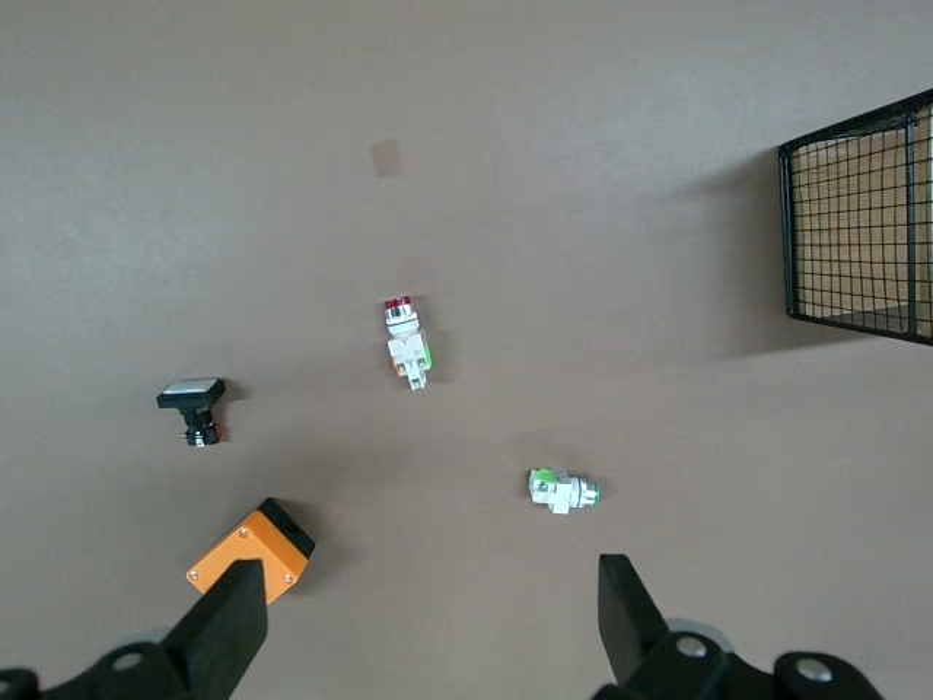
Tell me whether the orange box near (252,547) is left or right of the end effector. Tell me briefly. Looks like left.
How far should I advance the hand so its fingertips are level with the orange box near (252,547) (cm)? Tell me briefly. About 32.2 cm, forward only.
